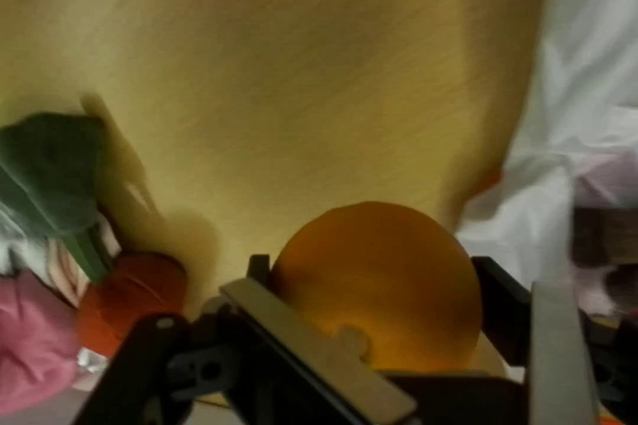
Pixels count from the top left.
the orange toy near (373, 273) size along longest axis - 6.4cm
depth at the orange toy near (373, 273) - 12.8cm
